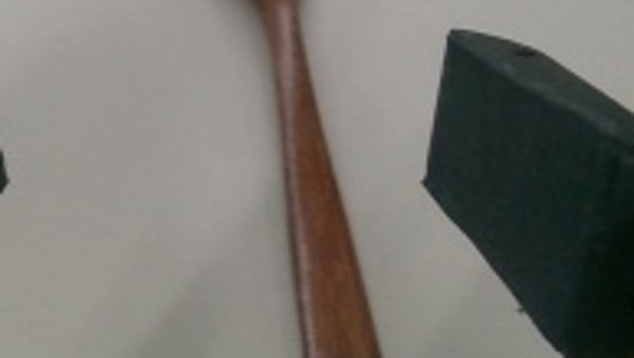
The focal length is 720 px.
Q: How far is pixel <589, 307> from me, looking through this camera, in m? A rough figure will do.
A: 0.09
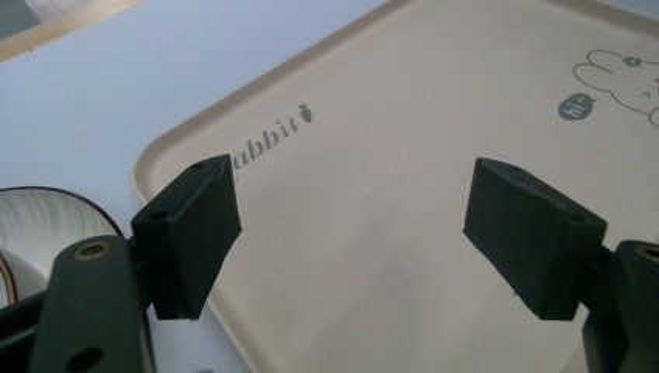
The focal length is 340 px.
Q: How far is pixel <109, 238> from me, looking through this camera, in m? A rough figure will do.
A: 0.07
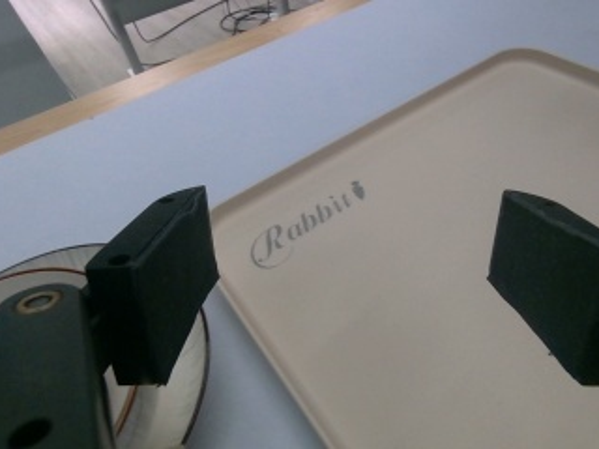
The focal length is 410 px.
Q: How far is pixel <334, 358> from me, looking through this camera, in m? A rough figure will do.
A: 0.22
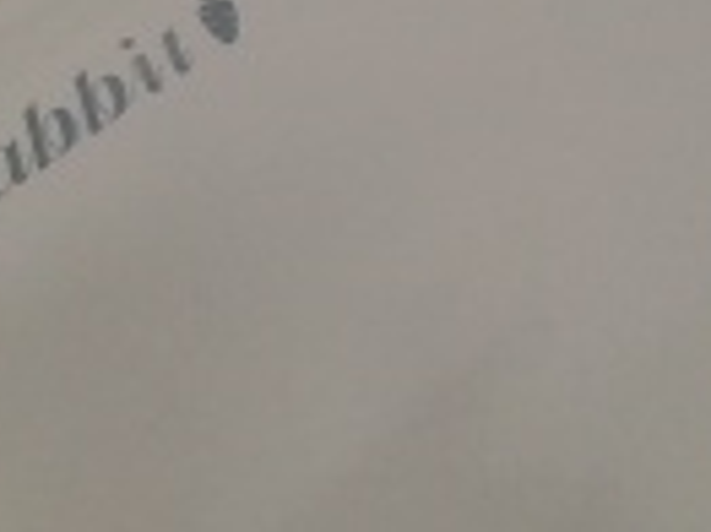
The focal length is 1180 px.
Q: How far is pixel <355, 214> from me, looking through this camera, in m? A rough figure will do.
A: 0.23
